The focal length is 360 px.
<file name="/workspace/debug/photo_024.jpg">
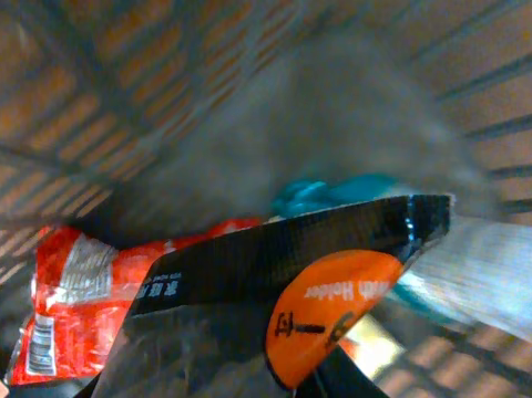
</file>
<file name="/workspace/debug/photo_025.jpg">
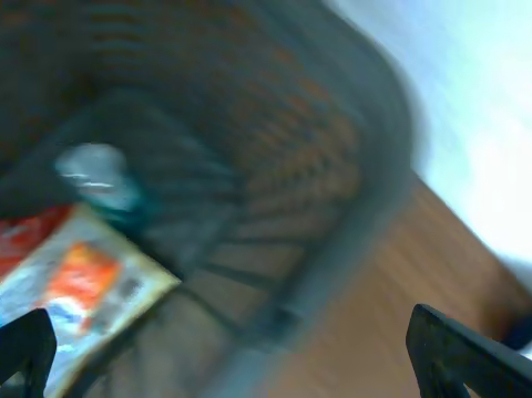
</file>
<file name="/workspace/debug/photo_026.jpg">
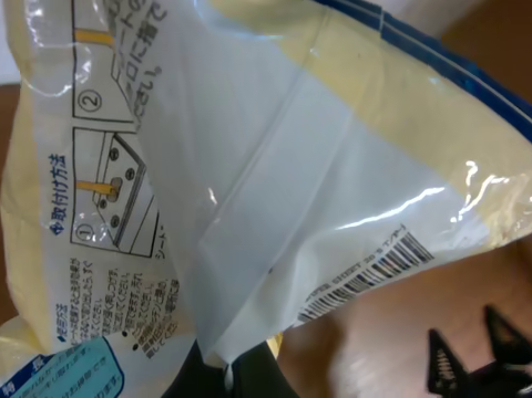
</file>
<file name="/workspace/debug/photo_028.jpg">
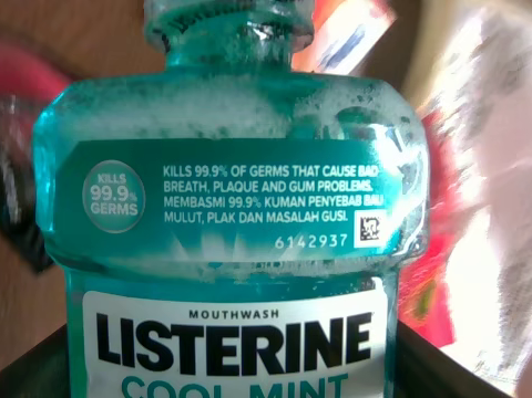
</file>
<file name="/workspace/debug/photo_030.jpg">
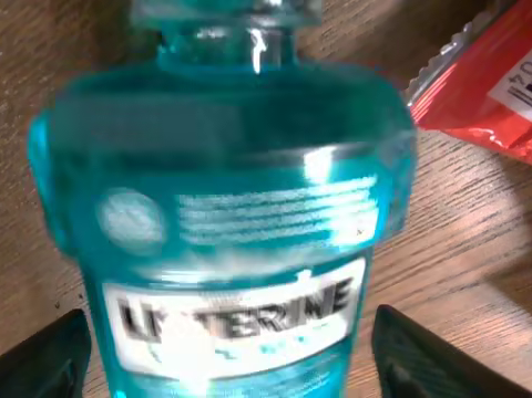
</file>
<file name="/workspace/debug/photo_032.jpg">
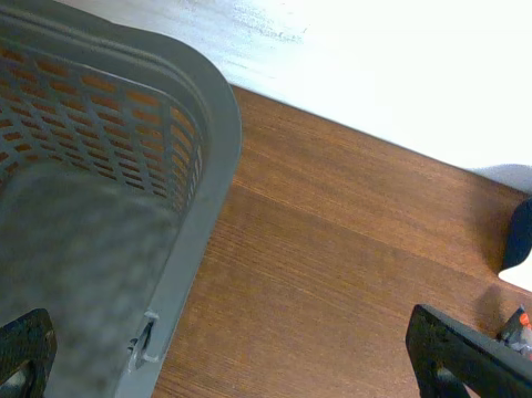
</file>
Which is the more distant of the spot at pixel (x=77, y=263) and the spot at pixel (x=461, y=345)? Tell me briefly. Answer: The spot at pixel (x=77, y=263) sits farther back.
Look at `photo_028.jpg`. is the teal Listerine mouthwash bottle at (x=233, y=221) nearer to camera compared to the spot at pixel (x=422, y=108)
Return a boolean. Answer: true
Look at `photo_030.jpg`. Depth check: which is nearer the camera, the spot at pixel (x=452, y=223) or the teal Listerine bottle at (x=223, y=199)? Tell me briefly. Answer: I'd say the teal Listerine bottle at (x=223, y=199).
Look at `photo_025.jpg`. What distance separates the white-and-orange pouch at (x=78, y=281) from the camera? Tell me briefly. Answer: 31.8 centimetres.
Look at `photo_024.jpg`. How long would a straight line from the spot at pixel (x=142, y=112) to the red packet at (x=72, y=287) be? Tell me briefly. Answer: 11.9 centimetres
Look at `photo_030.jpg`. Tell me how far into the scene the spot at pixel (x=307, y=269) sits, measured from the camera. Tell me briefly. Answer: It's about 7.4 centimetres away.
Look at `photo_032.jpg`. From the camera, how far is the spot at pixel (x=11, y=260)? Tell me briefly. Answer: 39.4 centimetres, roughly.
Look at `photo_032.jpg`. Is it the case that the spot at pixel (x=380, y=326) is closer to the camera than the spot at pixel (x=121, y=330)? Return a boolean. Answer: false
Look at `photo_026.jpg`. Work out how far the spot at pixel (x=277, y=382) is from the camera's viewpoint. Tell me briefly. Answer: 6.2 centimetres or so.
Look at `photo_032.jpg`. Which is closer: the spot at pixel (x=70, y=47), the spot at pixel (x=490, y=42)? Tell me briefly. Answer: The spot at pixel (x=70, y=47) is closest.
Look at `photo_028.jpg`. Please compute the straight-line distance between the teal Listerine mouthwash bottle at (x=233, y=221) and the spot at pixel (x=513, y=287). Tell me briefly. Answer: Around 20.7 centimetres.
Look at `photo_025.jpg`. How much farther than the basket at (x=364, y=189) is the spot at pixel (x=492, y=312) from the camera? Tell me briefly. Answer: The spot at pixel (x=492, y=312) is 34.5 centimetres farther back.
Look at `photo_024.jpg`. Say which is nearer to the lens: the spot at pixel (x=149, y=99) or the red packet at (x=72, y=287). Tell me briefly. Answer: That would be the spot at pixel (x=149, y=99).
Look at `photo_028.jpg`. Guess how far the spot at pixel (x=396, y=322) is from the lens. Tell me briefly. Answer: Roughly 7.3 centimetres from the viewpoint.
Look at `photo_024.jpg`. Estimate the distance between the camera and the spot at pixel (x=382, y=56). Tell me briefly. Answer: Maybe 27.4 centimetres.
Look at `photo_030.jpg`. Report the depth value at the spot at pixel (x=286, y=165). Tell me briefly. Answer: It's about 6.0 centimetres away.
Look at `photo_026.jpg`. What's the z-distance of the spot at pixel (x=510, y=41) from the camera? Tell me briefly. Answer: Close to 85.9 centimetres.
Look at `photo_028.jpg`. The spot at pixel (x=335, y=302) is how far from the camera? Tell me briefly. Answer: Around 6.3 centimetres.
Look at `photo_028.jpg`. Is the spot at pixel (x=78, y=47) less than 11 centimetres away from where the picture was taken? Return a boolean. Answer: false
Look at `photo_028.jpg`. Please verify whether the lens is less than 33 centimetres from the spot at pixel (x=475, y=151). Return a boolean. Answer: true
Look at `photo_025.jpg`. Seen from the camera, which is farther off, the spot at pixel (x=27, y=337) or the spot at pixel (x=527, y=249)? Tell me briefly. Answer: The spot at pixel (x=527, y=249) is deeper.
